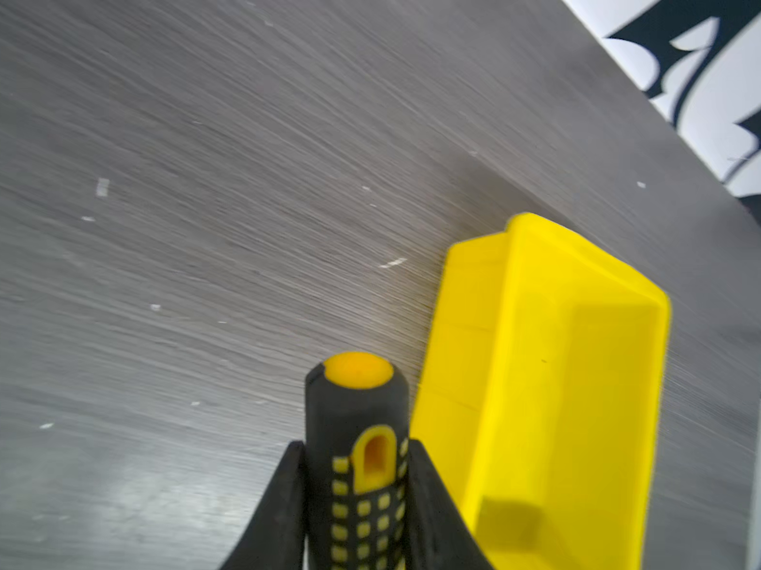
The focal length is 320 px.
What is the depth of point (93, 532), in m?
0.172
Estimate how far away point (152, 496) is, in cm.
18.3
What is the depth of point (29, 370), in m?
0.165
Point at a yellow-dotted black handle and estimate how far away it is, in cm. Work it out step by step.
Location: (355, 386)
Edge pixels: (306, 465), (407, 465)
Span in the image = 407 - 306 = 101 px
True span ≈ 2.3 cm
Distance = focal length · true span / span in the image = 320 · 2.3 / 101 = 7.3 cm
